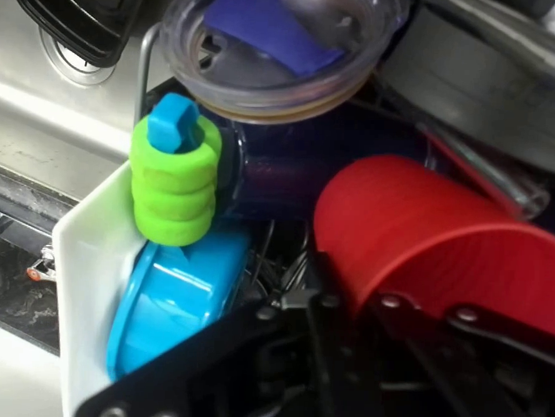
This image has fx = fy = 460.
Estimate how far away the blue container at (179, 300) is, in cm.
23.6
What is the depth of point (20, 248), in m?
0.63
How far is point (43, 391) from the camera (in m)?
0.53
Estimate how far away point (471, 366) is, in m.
0.09
